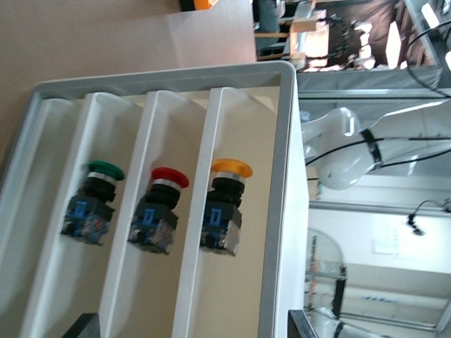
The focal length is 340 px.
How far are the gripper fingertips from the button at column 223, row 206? About 5.0 inches from the button at column 223, row 206.
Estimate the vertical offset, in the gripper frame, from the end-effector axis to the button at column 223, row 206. Shift 1.6 inches up.
